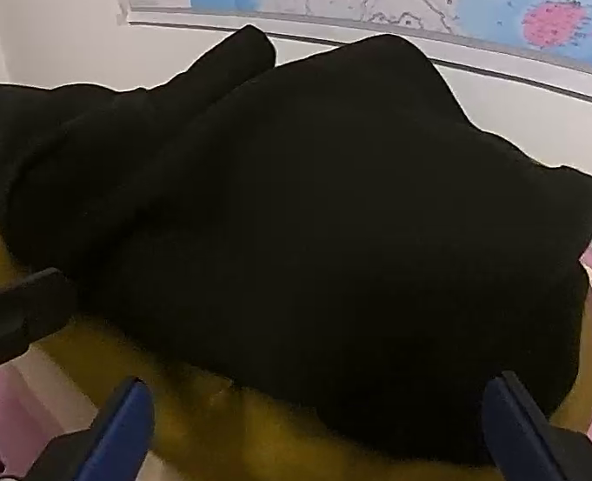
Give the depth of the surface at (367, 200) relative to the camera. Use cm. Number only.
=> 17.6
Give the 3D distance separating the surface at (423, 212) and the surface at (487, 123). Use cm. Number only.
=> 17.8
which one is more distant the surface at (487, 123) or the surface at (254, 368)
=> surface at (487, 123)
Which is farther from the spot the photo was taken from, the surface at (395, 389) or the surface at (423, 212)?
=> surface at (423, 212)
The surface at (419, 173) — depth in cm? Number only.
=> 18.1
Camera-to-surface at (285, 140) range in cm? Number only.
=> 20.3
